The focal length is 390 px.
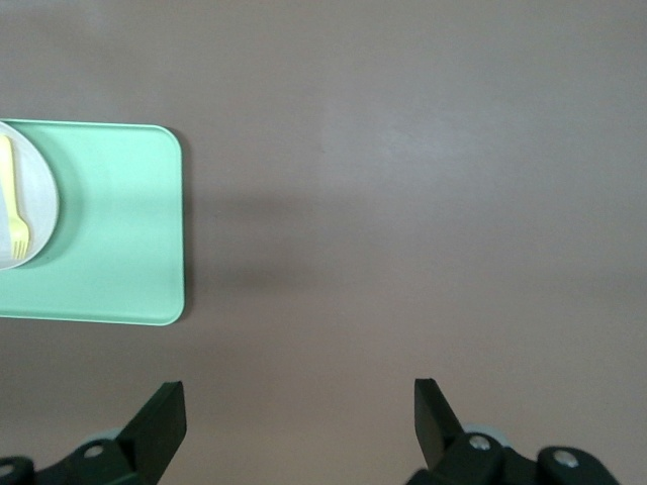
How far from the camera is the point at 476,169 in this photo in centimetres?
49.4

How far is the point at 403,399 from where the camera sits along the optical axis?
55.2 centimetres

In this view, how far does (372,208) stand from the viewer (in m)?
0.507

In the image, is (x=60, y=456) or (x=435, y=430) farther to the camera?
(x=60, y=456)

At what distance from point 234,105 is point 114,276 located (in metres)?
0.280

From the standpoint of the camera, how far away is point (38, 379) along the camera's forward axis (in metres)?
0.564

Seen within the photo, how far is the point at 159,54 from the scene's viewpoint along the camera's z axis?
0.481 m

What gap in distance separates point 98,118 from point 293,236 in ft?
0.958

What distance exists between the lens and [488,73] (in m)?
0.474

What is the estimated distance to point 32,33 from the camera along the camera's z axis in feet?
1.580

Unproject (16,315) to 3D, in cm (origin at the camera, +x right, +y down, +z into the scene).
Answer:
(-43.1, 10.0, 54.0)

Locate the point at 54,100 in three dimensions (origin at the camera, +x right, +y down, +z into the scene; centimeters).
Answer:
(-34.7, -18.4, 49.4)

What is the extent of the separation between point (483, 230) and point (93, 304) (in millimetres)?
537

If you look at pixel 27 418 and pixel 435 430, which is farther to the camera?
pixel 27 418

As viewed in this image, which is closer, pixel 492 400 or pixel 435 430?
pixel 435 430

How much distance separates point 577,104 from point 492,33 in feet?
0.448

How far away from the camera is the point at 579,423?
550 millimetres
